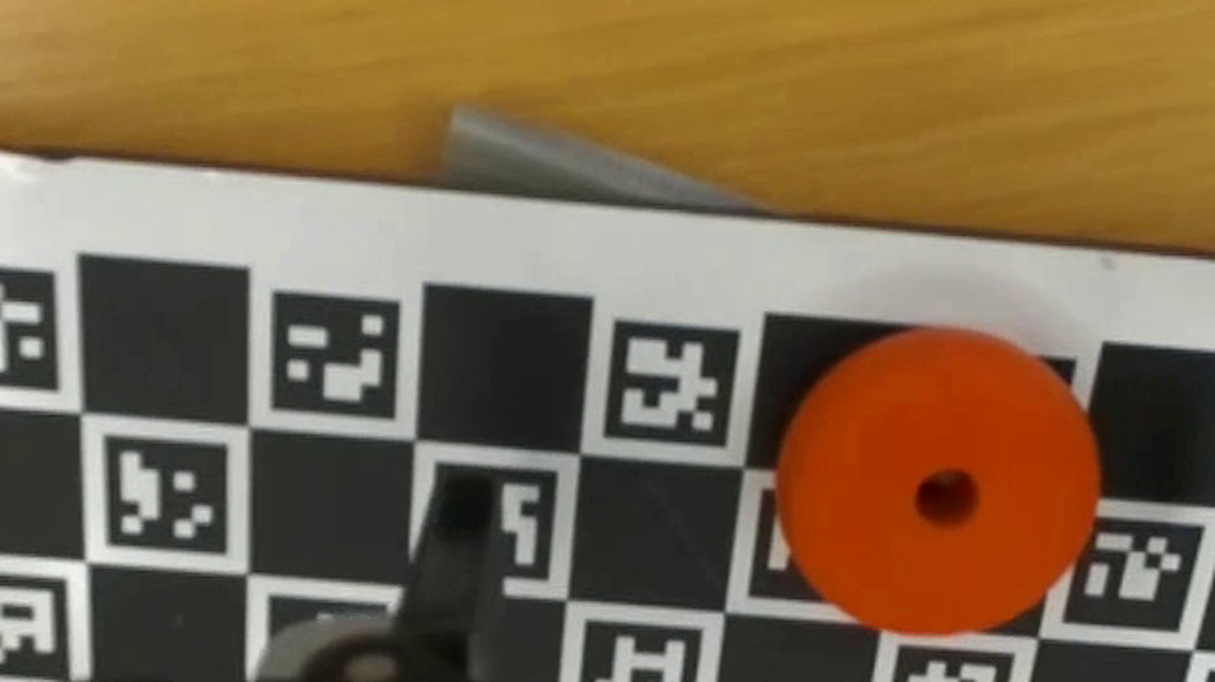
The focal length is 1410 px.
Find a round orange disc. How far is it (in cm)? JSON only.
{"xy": [894, 442], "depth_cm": 15.9}
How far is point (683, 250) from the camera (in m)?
0.161
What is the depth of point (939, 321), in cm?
16.4
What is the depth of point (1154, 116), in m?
0.178
